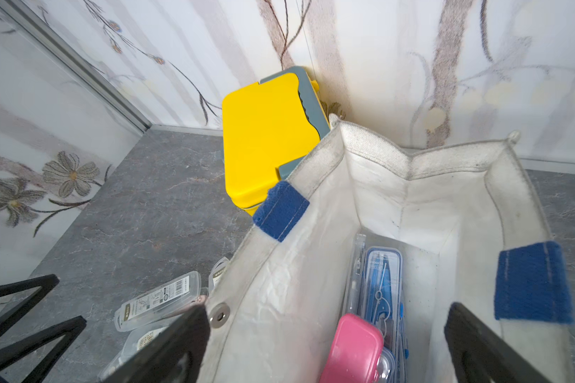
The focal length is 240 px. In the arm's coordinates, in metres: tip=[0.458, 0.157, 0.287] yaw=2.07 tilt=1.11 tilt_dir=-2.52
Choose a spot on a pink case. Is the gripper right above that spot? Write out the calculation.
Pink case: pixel (353, 358)
Where the gripper would land: (366, 353)
Error right in the image ≈ -0.016 m
Error up in the image ≈ -0.004 m
Image right, in the arm's axes = (cos(yaw), sin(yaw)) = (cos(2.07), sin(2.07)) = (-0.479, 0.878)
Image up, in the arm's axes = (-sin(yaw), cos(yaw)) = (-0.878, -0.479)
Move = error right × image right + error up × image up = -0.016 × (-0.479, 0.878) + (-0.004) × (-0.878, -0.479) = (0.011, -0.012) m
New position = tip + move = (0.458, 0.157) + (0.011, -0.012) = (0.469, 0.145) m
Distance to move = √(0.011² + (-0.012)²) = 0.016 m
Lined up (within 0.02 m)? 0.016 < 0.02, so yes
